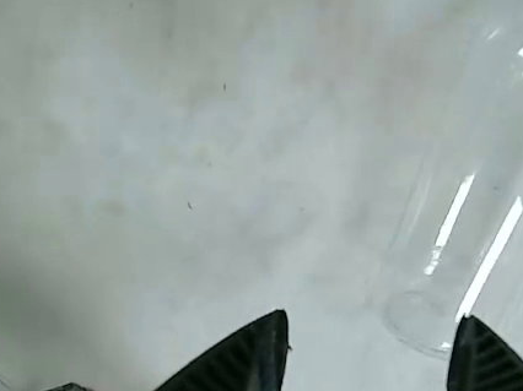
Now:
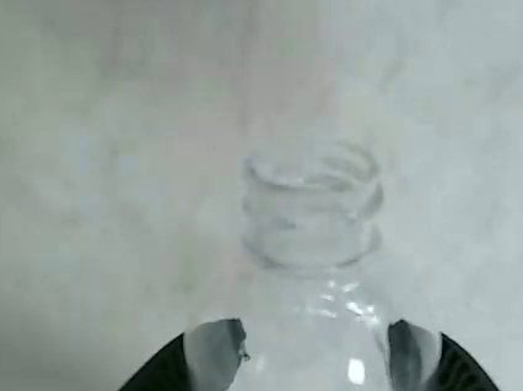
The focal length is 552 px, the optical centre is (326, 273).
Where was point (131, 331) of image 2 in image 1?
[78, 263]
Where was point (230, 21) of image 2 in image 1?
out of view
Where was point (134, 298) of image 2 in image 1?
[80, 229]
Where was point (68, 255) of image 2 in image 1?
[12, 179]
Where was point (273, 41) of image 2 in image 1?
out of view
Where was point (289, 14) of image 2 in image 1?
out of view
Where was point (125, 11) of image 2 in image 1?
out of view
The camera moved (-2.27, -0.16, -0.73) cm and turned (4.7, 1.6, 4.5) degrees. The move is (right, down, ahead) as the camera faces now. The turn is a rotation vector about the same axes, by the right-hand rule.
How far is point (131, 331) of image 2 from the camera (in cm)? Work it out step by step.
In image 1: (78, 263)
Lens distortion: small
Corrected for the turn = (78, 263) rotated by (-4.7, -1.6, -4.5) degrees = (60, 329)
Shift in x = 60 - 131 = -71 px
Pixels from centre = 60 - 326 = -266 px
Depth = (focal length × move right - pixels from centre × move ahead) / shift = (552 × (-2.27) - (-266) × (-0.73)) / (-71) = (-1253.04 - 194.18) / (-71) = -1447.22 / (-71) = 20.4 cm
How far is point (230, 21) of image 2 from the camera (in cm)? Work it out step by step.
In image 1: out of view, so can't triangulate
Depth by eye ≈ 16.3 cm
